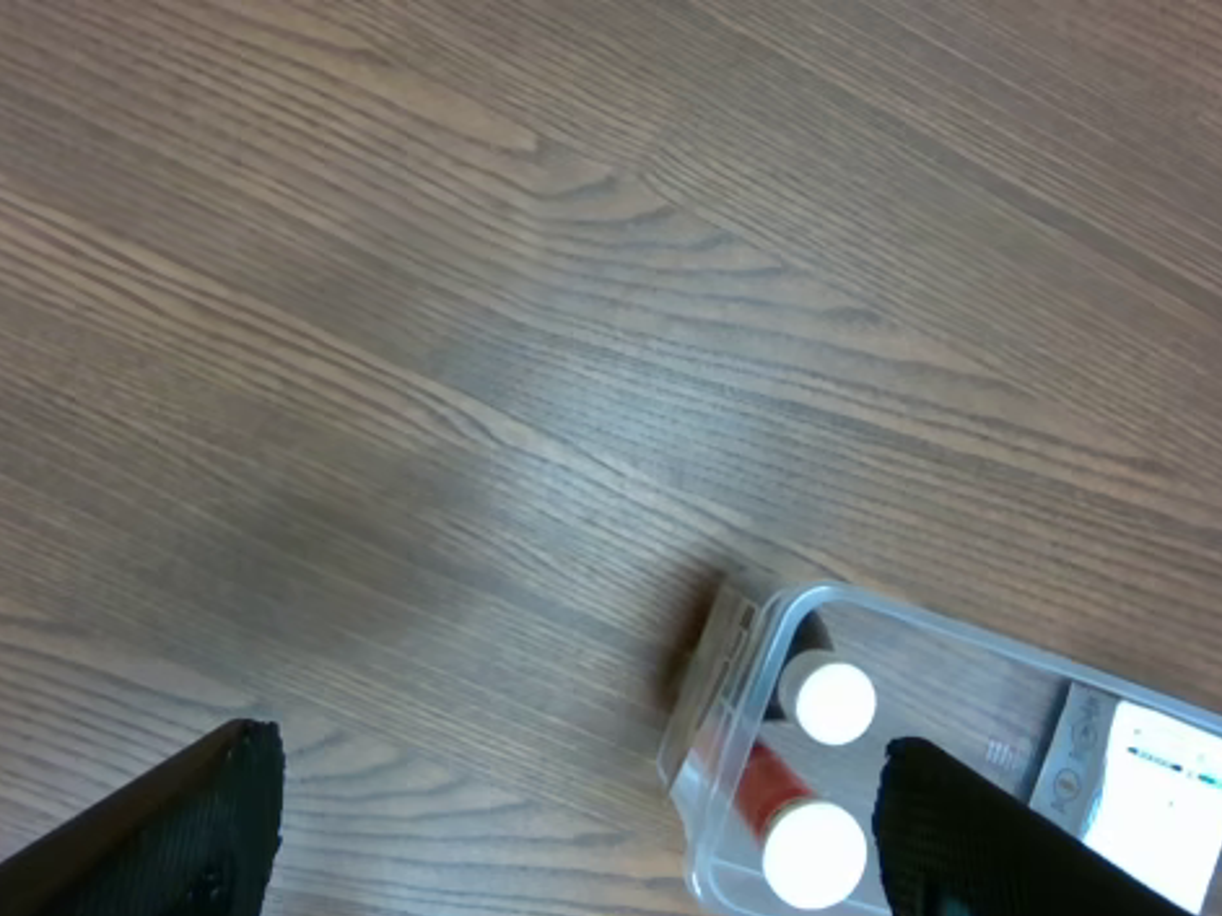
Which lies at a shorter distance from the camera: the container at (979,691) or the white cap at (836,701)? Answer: white cap
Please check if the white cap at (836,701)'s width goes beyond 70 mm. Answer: no
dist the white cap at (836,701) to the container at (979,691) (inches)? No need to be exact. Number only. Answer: 7
